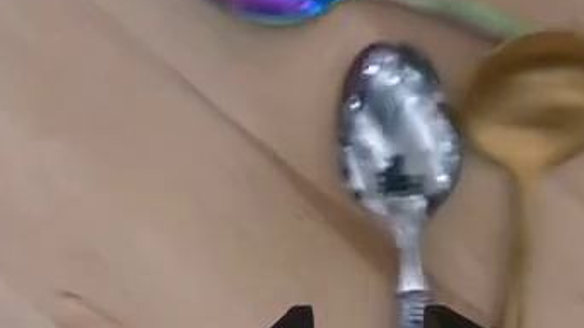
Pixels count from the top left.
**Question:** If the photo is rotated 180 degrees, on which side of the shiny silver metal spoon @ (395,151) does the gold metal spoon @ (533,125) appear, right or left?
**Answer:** left

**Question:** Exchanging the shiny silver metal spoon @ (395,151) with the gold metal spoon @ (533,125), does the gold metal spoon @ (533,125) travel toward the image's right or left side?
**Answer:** left

